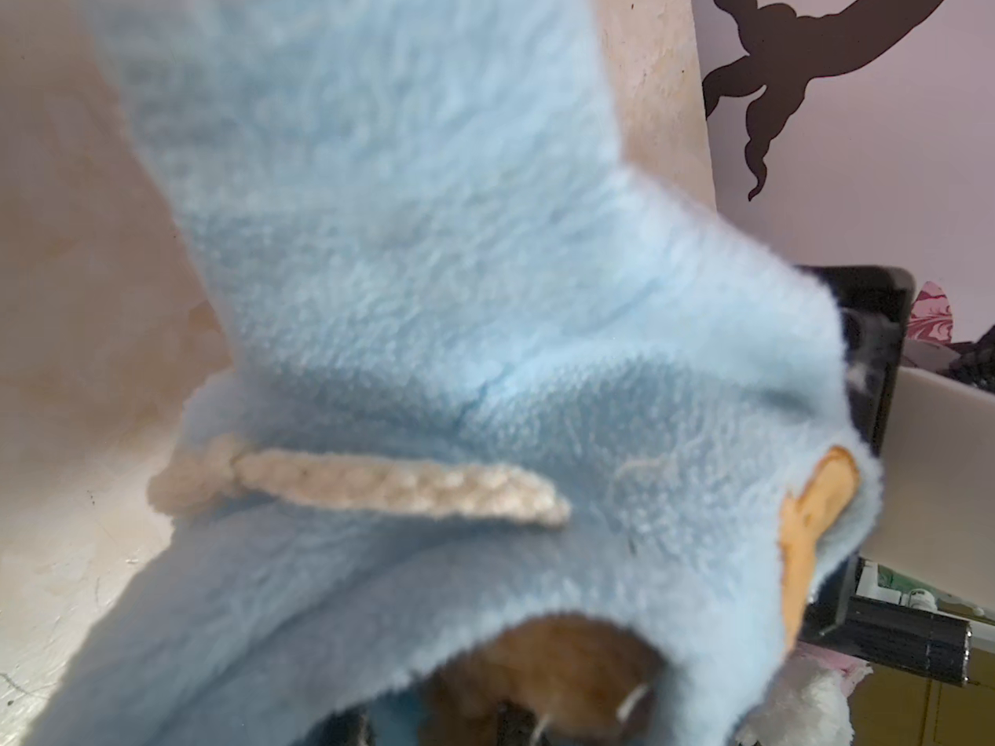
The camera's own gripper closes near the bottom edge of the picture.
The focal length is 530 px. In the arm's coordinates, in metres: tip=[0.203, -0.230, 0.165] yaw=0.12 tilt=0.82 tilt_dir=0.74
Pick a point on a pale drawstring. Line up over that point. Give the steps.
Pale drawstring: at (492, 490)
Spot straight below the gripper: (165, 564)
Gap right in the image ≈ -0.012 m (measured in the arm's xy plane; from this camera angle, the point appears right of the landing spot)
Gap up in the image ≈ 0.045 m
Image right, in the arm's axes = (cos(yaw), sin(yaw)) = (cos(0.12), sin(0.12)) = (0.993, 0.120)
Image up, in the arm's axes = (-sin(yaw), cos(yaw)) = (-0.120, 0.993)
Move = gap right × image right + gap up × image up = -0.012 × (0.993, 0.120) + 0.045 × (-0.120, 0.993) = (-0.017, 0.043) m
Target = tip + move = (0.203, -0.230) + (-0.017, 0.043) = (0.186, -0.187) m
Distance to move = √((-0.017)² + 0.043²) = 0.046 m
Lined up already (within 0.02 m)? 0.046 ≥ 0.02, so no
